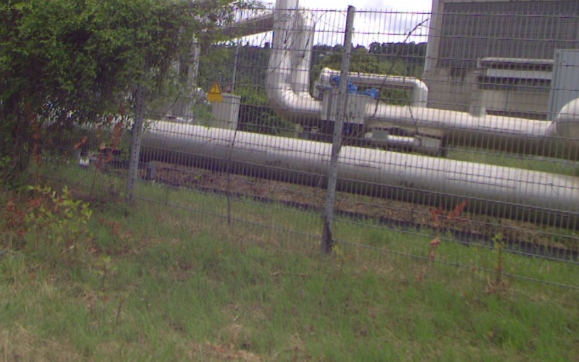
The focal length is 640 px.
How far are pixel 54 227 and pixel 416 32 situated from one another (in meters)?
4.44

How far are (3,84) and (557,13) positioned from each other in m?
7.01

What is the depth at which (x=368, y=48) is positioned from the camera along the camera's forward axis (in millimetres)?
6288

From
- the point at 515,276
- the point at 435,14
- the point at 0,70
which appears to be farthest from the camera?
the point at 0,70

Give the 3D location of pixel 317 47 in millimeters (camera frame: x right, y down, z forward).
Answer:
(281, -1295, 6495)

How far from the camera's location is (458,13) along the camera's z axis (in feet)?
19.6

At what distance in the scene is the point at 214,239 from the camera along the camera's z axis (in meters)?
6.78

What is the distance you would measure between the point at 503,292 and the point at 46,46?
568 centimetres

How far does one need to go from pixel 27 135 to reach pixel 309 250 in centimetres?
434

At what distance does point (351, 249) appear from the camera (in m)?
6.73

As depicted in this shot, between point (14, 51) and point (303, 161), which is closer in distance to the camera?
point (14, 51)

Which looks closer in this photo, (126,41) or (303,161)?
(126,41)

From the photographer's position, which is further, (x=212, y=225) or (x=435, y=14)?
(x=212, y=225)

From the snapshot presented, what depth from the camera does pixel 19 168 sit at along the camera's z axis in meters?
8.53

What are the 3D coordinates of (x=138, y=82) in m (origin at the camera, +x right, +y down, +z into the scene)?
(-1.82, -1.13, 7.54)

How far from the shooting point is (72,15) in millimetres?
7289

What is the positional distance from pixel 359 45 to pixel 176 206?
2944 mm

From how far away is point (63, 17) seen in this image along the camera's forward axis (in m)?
7.32

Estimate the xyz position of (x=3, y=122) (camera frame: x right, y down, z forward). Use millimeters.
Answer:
(-4042, -788, 8715)

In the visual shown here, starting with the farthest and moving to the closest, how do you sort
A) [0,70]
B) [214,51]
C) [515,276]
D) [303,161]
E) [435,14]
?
[303,161], [0,70], [214,51], [515,276], [435,14]

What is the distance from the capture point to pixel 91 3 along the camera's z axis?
816cm

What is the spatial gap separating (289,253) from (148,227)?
5.02 feet

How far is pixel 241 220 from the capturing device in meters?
7.61
